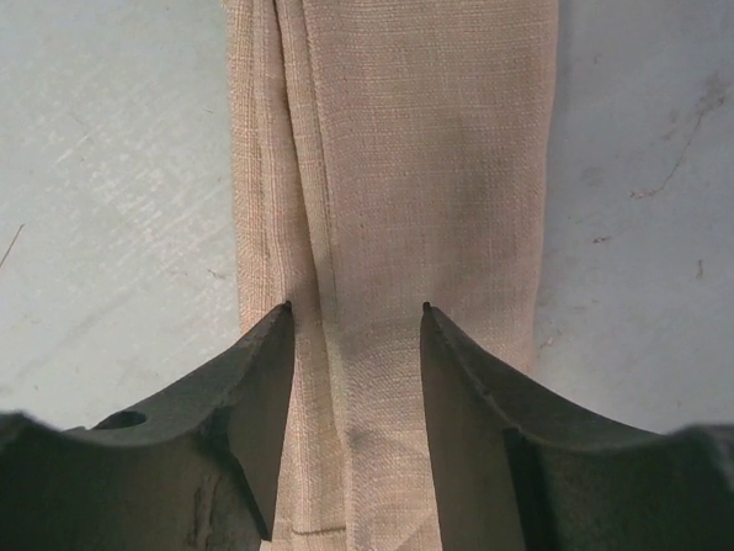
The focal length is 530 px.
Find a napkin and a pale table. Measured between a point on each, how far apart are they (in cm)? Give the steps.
Napkin: pixel (389, 144), depth ≈ 15.2 cm
Pale table: pixel (20, 144), depth ≈ 15.2 cm
Difference across the image ≈ 10.7 cm
Depth difference = 15.2 - 15.2 = 0.0 cm
Distance = √(difference across the image² + depth difference²) = √(10.7² + 0.0²) = 10.7 cm
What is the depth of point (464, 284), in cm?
16.6
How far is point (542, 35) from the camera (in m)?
0.144
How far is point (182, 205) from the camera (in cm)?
16.1
